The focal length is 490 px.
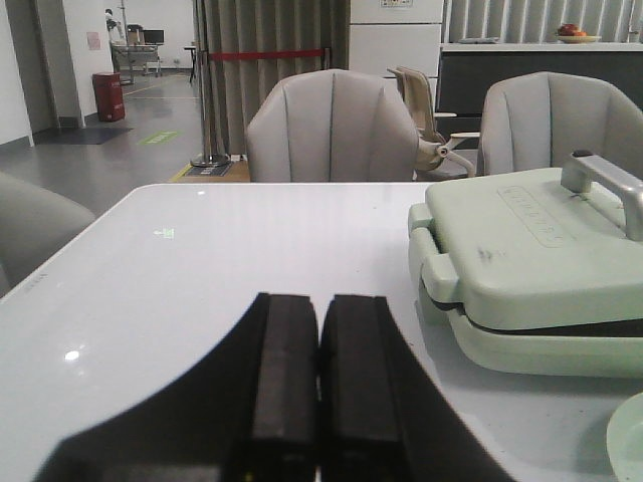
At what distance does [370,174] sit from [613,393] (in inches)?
42.82

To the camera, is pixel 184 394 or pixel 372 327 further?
pixel 372 327

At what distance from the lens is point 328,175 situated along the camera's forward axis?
149.1 cm

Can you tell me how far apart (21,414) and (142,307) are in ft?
0.507

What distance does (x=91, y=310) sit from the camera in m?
0.501

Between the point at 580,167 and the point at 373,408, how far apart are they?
0.447 metres

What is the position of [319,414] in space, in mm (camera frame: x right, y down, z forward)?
(0, 31, 79)

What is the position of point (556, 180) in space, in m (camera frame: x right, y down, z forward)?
(0.241, -0.040, 0.511)

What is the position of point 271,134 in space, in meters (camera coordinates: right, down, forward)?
(-0.143, -0.239, 1.393)

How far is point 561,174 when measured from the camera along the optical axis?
1.719 ft

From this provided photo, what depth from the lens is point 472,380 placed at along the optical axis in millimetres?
397

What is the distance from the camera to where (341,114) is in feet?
4.780

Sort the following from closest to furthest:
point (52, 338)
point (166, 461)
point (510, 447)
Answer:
point (166, 461)
point (510, 447)
point (52, 338)

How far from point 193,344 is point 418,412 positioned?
15.71 inches

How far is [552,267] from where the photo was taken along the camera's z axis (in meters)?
0.363

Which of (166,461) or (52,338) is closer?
(166,461)

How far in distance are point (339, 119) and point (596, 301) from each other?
1.181 m

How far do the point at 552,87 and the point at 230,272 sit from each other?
3.806 feet

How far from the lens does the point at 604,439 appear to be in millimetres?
340

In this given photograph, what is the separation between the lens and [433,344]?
17.34 inches

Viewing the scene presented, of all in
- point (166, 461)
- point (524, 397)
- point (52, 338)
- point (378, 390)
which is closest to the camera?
point (166, 461)

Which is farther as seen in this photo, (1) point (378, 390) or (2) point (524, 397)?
(2) point (524, 397)

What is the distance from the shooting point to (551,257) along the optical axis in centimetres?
37.5
